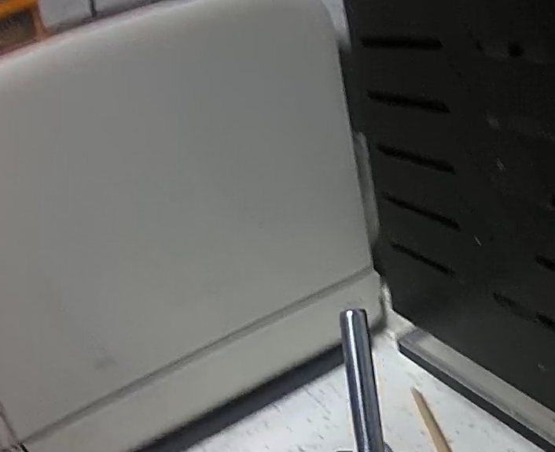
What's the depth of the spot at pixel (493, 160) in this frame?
About 23 cm
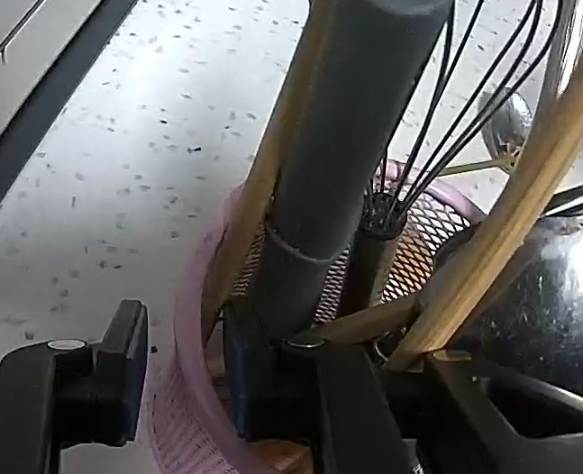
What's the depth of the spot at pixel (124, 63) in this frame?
About 28 cm
